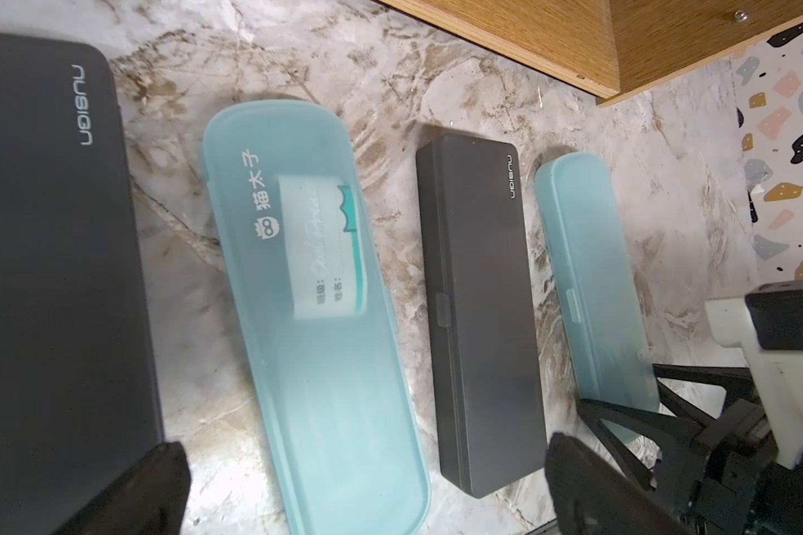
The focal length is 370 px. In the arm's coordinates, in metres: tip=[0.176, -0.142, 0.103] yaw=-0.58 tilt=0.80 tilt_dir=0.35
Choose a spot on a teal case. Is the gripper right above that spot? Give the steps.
Teal case: pixel (313, 301)
Spot straight below the gripper: (273, 395)
Error right in the picture ≈ 0.017 m
Error up in the picture ≈ 0.038 m
Picture right, in the arm's axes = (cos(yaw), sin(yaw)) = (cos(-0.58), sin(-0.58)) = (0.836, -0.548)
Picture up, in the arm's axes = (-sin(yaw), cos(yaw)) = (0.548, 0.836)
Move = error right × picture right + error up × picture up = 0.017 × (0.836, -0.548) + 0.038 × (0.548, 0.836) = (0.035, 0.022) m
New position = tip + move = (0.176, -0.142) + (0.035, 0.022) = (0.211, -0.120) m
Distance to move = √(0.035² + 0.022²) = 0.041 m
Lined up (within 0.02 m)? 0.041 ≥ 0.02, so no
